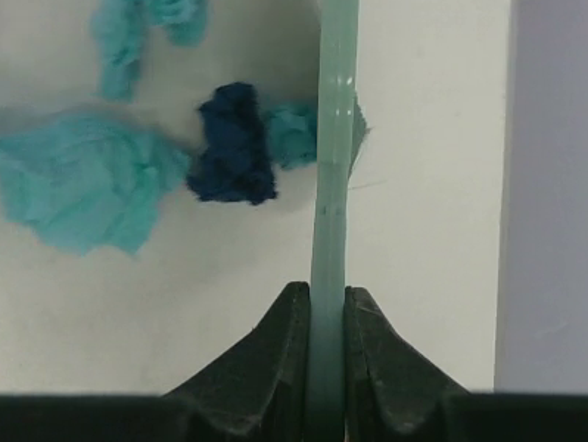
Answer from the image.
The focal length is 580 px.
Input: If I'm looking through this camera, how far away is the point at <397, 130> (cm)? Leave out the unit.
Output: 30.0
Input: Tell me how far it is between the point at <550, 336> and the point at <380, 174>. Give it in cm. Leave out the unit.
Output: 21.8
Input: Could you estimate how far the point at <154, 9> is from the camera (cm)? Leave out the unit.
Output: 20.6
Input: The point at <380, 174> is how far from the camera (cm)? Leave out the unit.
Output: 30.4
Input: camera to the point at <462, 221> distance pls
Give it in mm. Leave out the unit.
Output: 349
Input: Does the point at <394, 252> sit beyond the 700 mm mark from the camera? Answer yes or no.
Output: No.
